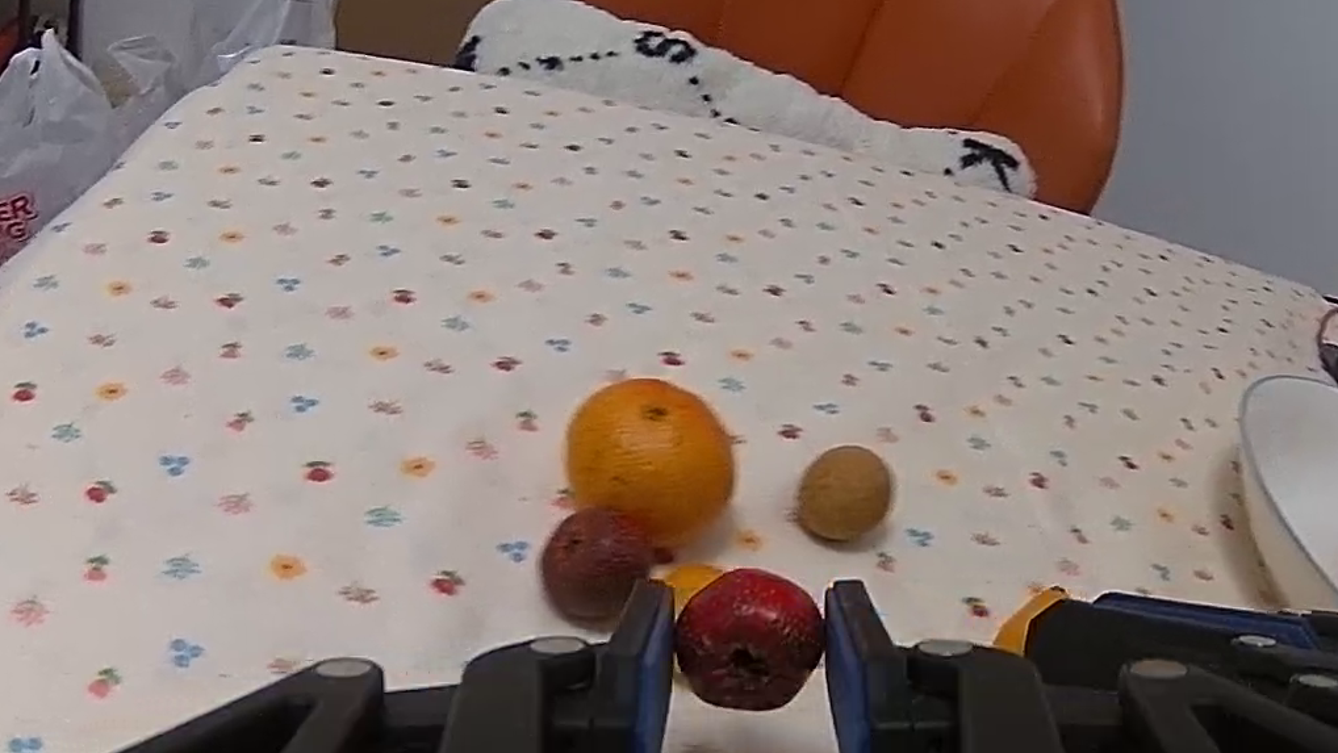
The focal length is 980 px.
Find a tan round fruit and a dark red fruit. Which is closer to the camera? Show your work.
Tan round fruit: at (844, 493), depth ≈ 25.8 cm
Dark red fruit: at (594, 561), depth ≈ 20.9 cm
Comparison: 20.9 < 25.8
Closer to the camera: dark red fruit
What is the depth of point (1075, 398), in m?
0.38
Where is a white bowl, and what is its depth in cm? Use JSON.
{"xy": [1311, 473], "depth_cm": 36.3}
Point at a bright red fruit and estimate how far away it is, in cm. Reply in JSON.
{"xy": [748, 638], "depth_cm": 14.2}
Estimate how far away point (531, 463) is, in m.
0.25
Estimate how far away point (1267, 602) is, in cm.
30.3
